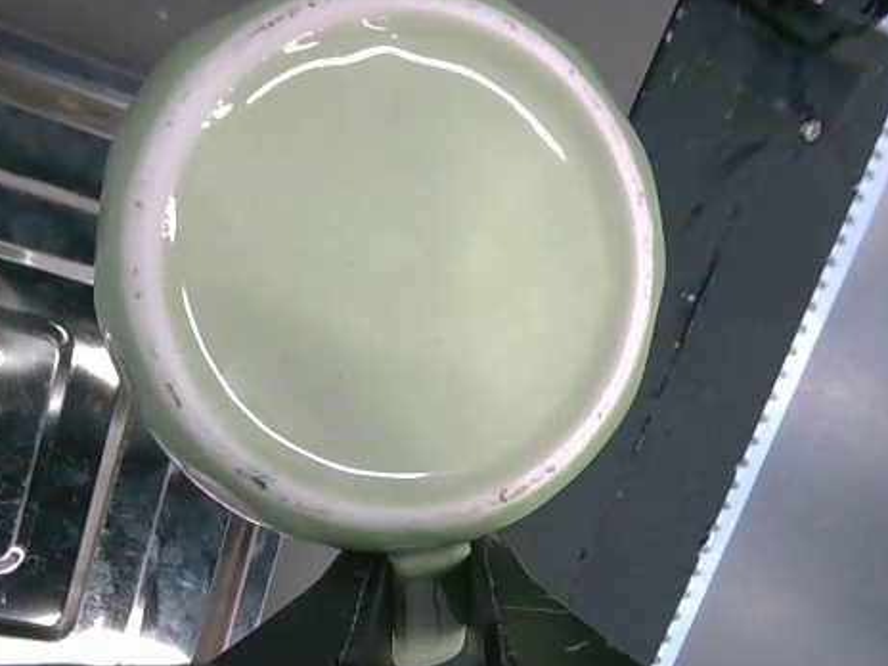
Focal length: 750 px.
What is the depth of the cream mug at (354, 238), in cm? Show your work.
True size ≈ 7.8 cm
Edge pixels: (161, 63), (592, 454)
Apparent size = √((592 − 161)² + (454 − 63)²) = 582 px
Distance = focal length × true size / apparent size = 750 × 7.8 / 582 = 10.1 cm
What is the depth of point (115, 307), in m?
0.095
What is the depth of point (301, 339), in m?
0.099
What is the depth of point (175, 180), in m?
0.093
